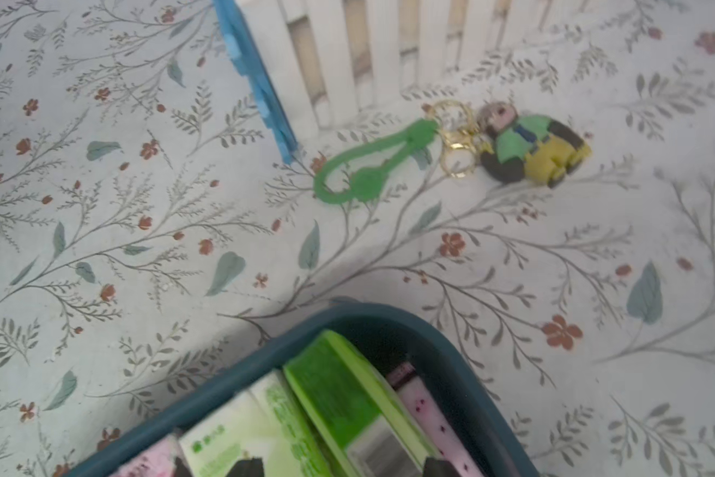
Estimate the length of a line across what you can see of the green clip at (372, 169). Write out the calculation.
Real size ≈ 8.2 cm
Edges: (315, 194), (427, 146)
Size in pixels = √((427 − 315)² + (194 − 146)²) = 122 px
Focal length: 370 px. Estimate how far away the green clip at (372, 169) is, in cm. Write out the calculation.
Depth = focal length × real size / size in pixels = 370 × 8.2 / 122 = 24.9 cm
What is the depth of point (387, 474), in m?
0.125
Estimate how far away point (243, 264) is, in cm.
25.2
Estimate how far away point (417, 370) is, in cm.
18.5
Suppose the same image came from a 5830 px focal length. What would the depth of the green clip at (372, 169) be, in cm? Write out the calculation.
Depth = focal length × real size / size in pixels = 5830 × 8.2 / 122 = 391.9 cm
